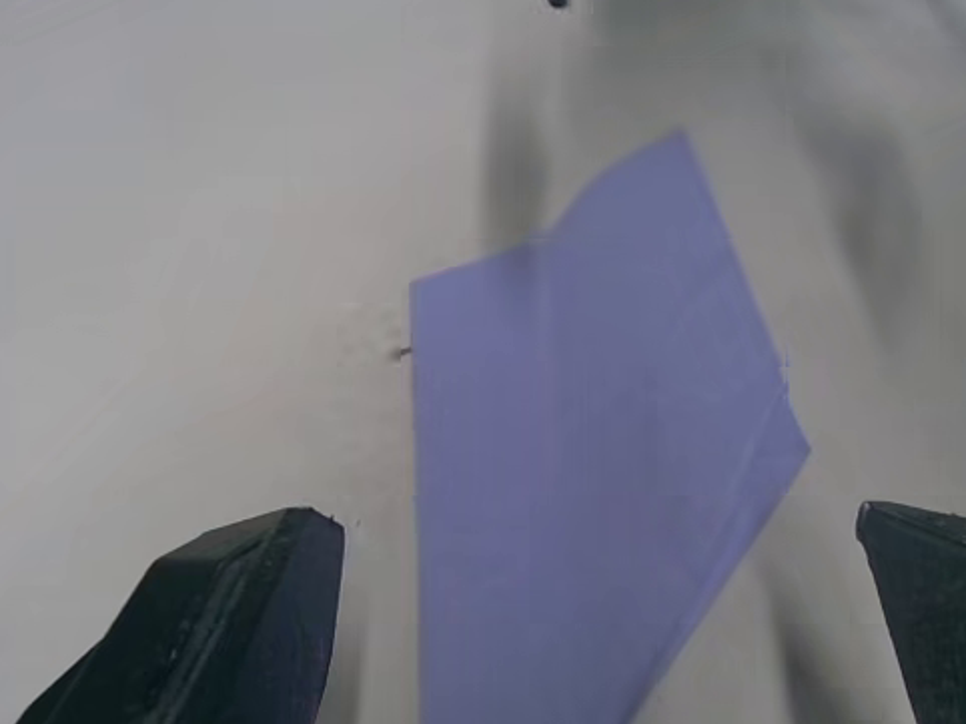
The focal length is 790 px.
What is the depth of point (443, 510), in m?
0.147
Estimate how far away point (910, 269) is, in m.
0.172
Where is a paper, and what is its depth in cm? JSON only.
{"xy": [590, 546], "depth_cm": 13.6}
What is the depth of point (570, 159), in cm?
21.1
